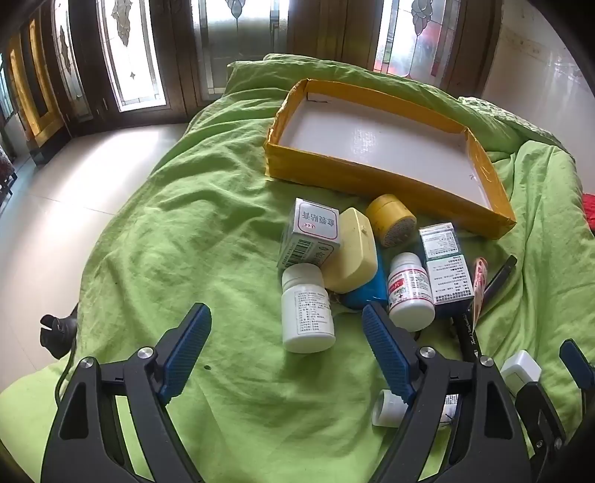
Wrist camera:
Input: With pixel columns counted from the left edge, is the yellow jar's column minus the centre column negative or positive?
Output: positive
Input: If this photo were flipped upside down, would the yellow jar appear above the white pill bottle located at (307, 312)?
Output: no
